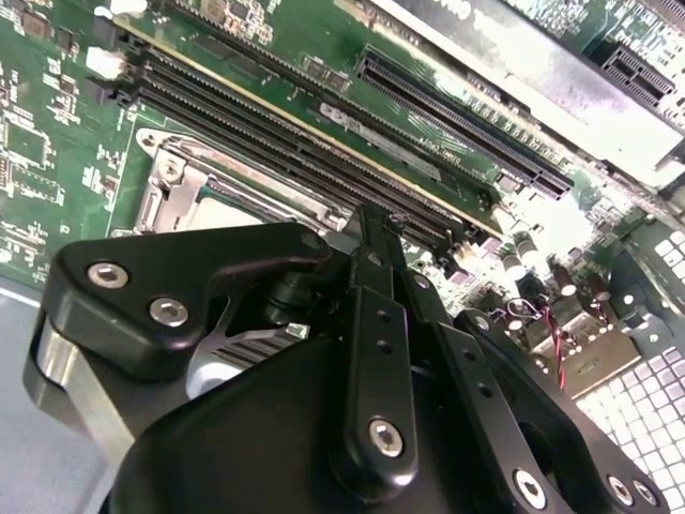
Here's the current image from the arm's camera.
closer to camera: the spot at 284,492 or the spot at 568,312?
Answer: the spot at 284,492
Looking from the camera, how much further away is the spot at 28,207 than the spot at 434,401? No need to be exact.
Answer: approx. 0.11m
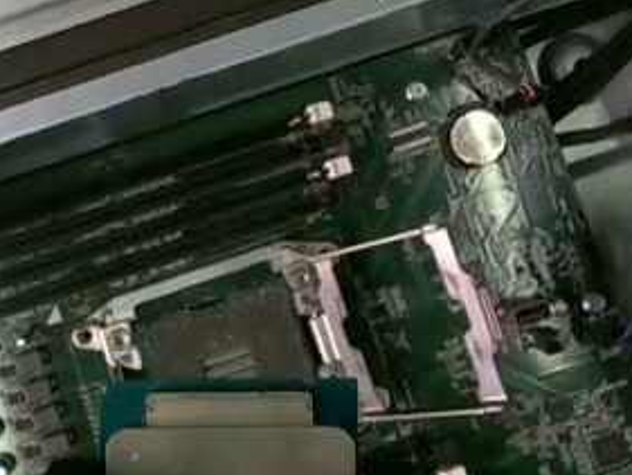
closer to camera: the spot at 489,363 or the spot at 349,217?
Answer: the spot at 489,363
